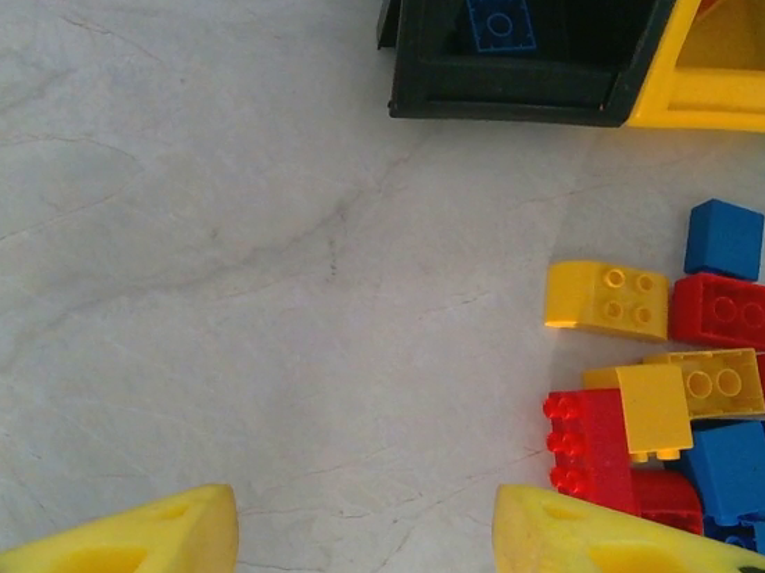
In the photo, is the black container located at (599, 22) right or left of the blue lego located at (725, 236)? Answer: left
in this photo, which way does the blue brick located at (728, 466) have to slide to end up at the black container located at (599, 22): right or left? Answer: left
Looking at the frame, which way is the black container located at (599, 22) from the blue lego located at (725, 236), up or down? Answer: up
